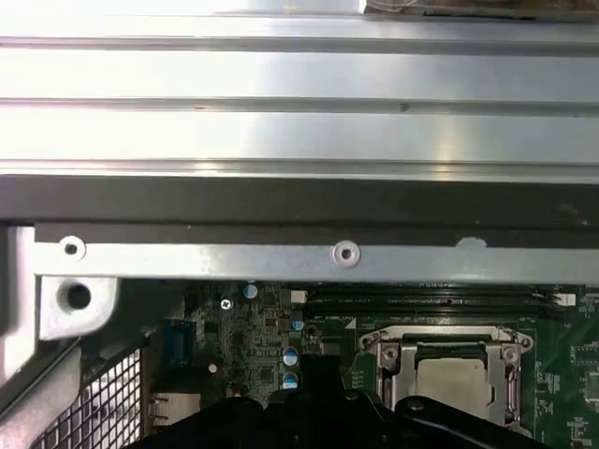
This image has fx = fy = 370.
### Which one is closer to the lens, pixel (320, 84) or pixel (370, 412), in this image?
Options: pixel (370, 412) | pixel (320, 84)
pixel (370, 412)

### What's the z-distance of pixel (69, 108) from the camera?
Options: 7 cm | 44 cm | 13 cm | 24 cm
24 cm

### Distance of pixel (470, 299) from the lens?
Options: 21 cm | 11 cm
21 cm

### Quick one: depth of pixel (183, 113)?
Options: 24 cm | 14 cm | 41 cm
24 cm

### Pixel (566, 336) — depth?
Options: 22 cm | 8 cm | 13 cm
22 cm

### In this picture, how far from the camera is pixel (458, 173)?
Options: 13 cm | 24 cm
24 cm

### What is the direct line distance between pixel (470, 299) and pixel (370, 412)?
Options: 28 cm | 3 cm | 14 cm | 7 cm
14 cm

### From pixel (320, 84), how far is pixel (183, 113)?
Options: 16 cm | 28 cm | 9 cm | 5 cm
9 cm

